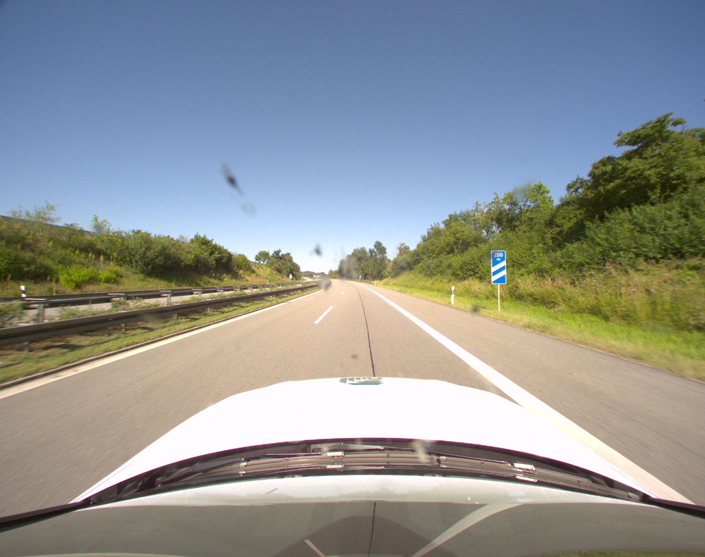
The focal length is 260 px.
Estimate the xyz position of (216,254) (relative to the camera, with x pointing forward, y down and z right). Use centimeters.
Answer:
(4687, -401, -2511)

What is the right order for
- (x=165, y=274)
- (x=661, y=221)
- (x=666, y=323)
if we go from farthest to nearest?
(x=165, y=274), (x=661, y=221), (x=666, y=323)

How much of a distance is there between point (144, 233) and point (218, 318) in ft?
92.0

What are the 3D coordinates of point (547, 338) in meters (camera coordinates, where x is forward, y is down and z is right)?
(6.27, 1.45, 4.51)

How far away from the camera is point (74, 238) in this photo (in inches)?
989

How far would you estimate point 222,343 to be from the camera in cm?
654

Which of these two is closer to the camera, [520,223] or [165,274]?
[520,223]

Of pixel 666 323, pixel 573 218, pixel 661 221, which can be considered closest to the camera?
pixel 666 323

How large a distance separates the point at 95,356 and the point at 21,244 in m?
27.0

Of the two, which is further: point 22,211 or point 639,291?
point 22,211

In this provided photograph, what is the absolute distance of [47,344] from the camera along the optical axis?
17.7ft

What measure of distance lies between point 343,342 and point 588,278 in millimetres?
10909

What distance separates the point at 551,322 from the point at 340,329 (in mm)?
6670

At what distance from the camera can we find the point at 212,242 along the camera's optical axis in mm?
47621

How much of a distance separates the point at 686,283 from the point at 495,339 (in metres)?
7.13

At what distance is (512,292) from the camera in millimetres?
15401

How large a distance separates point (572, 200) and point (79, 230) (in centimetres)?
4308

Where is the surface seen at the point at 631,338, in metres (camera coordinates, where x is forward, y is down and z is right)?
(6.64, 1.52, 6.89)

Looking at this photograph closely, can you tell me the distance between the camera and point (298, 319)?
34.0 ft

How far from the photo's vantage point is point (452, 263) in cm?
3011

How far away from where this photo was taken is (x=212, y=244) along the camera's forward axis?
46527 millimetres

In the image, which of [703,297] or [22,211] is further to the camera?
[22,211]

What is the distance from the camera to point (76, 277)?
22.1 m
